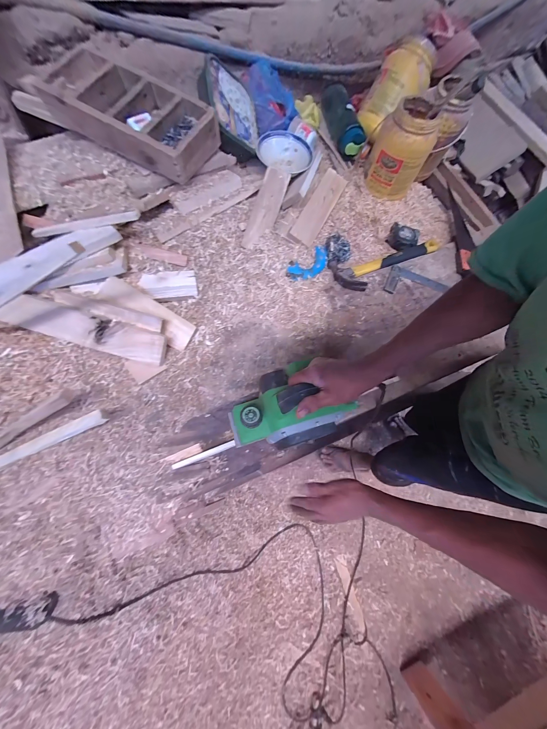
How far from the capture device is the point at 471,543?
1.046ft

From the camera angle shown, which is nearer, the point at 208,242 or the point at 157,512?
the point at 157,512

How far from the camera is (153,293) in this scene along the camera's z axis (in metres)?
0.61

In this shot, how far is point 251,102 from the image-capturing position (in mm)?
732

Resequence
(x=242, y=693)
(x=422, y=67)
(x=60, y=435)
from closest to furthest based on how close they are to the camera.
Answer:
(x=60, y=435), (x=422, y=67), (x=242, y=693)

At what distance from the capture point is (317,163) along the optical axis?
2.488 ft

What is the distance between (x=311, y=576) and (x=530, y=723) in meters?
0.65

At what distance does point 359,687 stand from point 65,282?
5.377 ft

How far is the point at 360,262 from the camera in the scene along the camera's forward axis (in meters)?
0.75

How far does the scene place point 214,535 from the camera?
2.690 feet

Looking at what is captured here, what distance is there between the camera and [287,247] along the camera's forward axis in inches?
28.05

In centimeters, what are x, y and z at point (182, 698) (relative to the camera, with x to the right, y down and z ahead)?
(-27.2, 100.4, 72.8)

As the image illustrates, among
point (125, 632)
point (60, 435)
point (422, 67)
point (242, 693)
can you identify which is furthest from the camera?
point (242, 693)

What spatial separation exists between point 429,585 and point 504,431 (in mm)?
1126

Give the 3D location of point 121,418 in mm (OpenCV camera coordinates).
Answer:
(-340, 120, 542)

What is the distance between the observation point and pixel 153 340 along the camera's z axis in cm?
54.1

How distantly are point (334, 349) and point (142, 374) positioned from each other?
472 millimetres

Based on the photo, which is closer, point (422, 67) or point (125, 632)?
point (125, 632)

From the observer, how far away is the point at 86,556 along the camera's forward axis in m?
0.55

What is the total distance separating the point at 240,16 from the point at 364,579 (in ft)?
6.89

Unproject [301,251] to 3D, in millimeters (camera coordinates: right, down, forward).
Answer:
(81, -333, 713)

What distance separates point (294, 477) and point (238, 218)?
1091 millimetres
